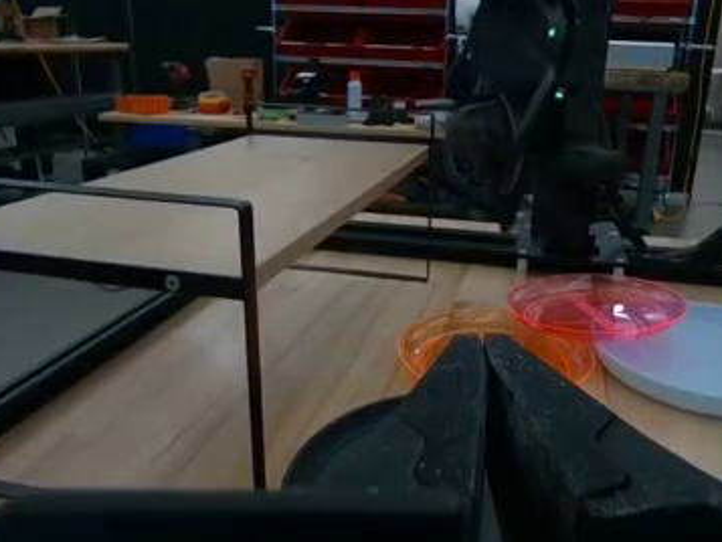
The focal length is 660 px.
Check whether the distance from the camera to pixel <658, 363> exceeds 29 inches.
No.
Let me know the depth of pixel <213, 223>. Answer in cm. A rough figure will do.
Roughly 38 centimeters from the viewpoint.
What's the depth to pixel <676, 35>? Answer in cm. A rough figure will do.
Approximately 277 centimeters.
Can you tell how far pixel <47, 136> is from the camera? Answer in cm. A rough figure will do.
I'd estimate 376 centimeters.
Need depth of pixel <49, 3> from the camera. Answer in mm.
Maybe 3848 millimeters.
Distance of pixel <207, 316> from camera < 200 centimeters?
Yes.
